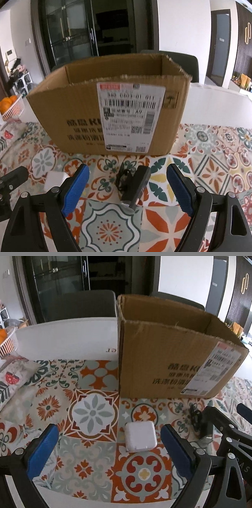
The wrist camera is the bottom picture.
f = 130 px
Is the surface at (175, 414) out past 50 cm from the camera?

Nope.

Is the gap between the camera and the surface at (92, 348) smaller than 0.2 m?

Nope.

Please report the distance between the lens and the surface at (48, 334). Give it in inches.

16.0 in.

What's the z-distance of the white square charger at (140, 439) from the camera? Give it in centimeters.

16.8 cm.

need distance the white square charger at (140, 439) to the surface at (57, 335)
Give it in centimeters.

43.8 cm.

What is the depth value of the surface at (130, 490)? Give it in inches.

5.5 in.

